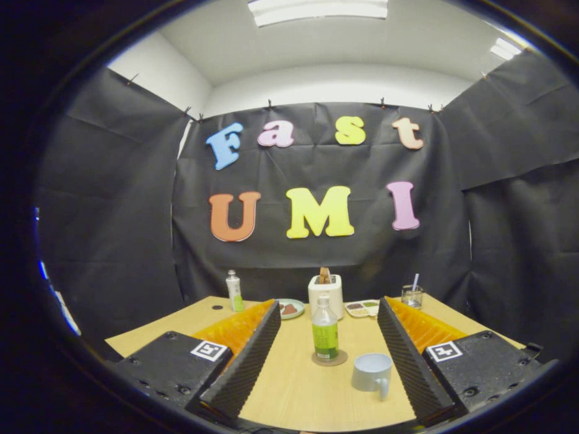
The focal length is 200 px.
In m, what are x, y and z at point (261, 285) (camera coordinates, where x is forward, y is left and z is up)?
(0.987, 0.159, -0.407)

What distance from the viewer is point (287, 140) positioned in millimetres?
1151

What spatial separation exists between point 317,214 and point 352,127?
0.671 m

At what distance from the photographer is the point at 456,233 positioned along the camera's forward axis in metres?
0.803

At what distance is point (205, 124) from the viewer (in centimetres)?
131.6

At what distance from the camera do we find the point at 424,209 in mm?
895

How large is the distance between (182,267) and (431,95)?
234.2 cm

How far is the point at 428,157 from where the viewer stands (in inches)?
36.06

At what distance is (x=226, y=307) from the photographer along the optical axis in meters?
0.832

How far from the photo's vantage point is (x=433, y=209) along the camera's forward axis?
881mm

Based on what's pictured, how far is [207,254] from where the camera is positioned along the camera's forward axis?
107.6 cm

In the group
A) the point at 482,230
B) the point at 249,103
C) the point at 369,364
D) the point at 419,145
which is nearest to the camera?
the point at 369,364

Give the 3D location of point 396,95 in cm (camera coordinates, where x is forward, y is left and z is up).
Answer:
(107.7, -74.8, 109.8)

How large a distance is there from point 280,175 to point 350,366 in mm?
1052

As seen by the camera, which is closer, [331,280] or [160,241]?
[331,280]

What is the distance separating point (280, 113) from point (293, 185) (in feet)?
2.117

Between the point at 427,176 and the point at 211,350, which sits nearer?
the point at 211,350

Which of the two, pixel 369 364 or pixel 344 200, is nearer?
pixel 369 364

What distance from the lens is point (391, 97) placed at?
1082 mm

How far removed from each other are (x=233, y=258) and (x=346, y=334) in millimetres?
738

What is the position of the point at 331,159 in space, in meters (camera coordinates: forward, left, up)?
(1.069, -0.227, 0.376)

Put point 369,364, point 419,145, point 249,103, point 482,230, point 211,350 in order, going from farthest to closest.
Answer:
point 249,103 > point 419,145 > point 482,230 > point 369,364 > point 211,350

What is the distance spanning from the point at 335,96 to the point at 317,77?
372 mm
